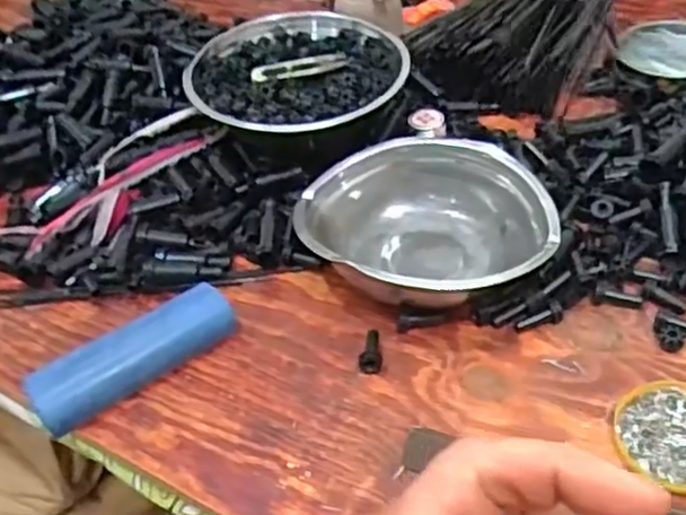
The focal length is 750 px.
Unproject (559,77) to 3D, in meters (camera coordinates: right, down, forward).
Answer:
(0.242, -0.201, 0.835)

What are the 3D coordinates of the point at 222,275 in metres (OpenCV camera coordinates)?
(-0.108, 0.016, 0.683)

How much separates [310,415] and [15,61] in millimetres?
632

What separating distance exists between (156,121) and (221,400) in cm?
35.2

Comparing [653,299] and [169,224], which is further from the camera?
[169,224]

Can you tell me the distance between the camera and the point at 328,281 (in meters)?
0.672

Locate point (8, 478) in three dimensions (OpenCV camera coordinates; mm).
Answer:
(-408, 270, 934)

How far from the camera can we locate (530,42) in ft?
2.835

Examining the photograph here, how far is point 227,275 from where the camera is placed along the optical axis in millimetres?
683

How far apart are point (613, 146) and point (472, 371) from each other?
0.950 feet

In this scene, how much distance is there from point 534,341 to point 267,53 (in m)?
0.464

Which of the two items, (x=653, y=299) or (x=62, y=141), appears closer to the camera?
(x=653, y=299)

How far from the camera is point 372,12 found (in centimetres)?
84.5

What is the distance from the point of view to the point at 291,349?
2.012 ft

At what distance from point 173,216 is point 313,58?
0.247 metres

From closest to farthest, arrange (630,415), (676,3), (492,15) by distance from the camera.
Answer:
(630,415) → (492,15) → (676,3)

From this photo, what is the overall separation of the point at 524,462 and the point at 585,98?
74.0 cm

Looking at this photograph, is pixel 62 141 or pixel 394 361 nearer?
pixel 394 361

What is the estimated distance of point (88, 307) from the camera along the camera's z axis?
2.231 feet

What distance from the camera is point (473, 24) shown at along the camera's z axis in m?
0.893

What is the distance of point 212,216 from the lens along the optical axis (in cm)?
73.4

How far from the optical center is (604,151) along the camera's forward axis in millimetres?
709

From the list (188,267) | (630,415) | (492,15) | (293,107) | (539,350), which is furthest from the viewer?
(492,15)
